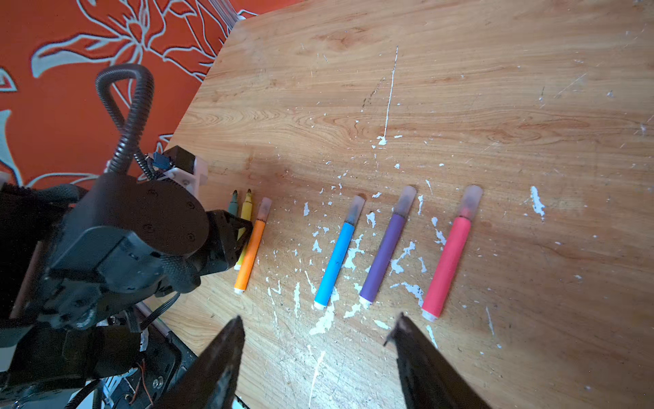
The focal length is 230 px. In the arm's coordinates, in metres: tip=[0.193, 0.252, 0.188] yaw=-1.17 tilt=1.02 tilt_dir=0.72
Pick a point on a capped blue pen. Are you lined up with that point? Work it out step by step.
Capped blue pen: pixel (336, 255)
Where the gripper would land, going straight down: (395, 325)
Error right in the image ≈ -0.055 m
Error up in the image ≈ 0.070 m
Image right, in the arm's axes = (cos(yaw), sin(yaw)) = (cos(-1.17), sin(-1.17)) = (0.390, -0.921)
Image up, in the arm's axes = (-sin(yaw), cos(yaw)) = (0.921, 0.390)
Move = error right × image right + error up × image up = -0.055 × (0.390, -0.921) + 0.070 × (0.921, 0.390) = (0.043, 0.078) m
Goal = tip + move = (0.193, 0.252) + (0.043, 0.078) = (0.236, 0.330) m
Distance to move = √(0.043² + 0.078²) = 0.089 m
Lined up (within 0.02 m)? 0.089 ≥ 0.02, so no
